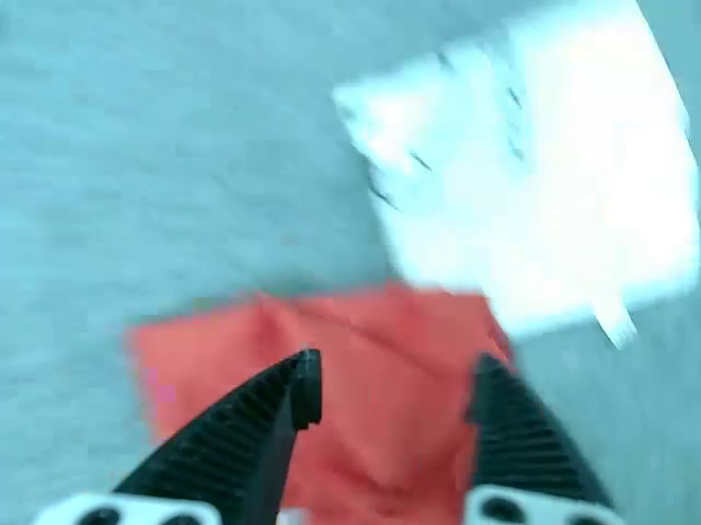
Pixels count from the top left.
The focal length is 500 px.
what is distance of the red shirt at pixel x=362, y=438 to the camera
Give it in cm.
roughly 24.9 centimetres
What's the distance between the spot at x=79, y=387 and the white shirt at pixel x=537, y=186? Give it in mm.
roughly 254 millimetres
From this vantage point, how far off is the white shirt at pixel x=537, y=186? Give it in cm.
roughly 27.1 centimetres
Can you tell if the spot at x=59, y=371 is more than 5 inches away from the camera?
yep
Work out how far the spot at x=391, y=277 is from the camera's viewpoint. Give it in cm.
roughly 26.3 centimetres
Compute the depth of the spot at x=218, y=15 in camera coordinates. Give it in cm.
roughly 24.7 centimetres
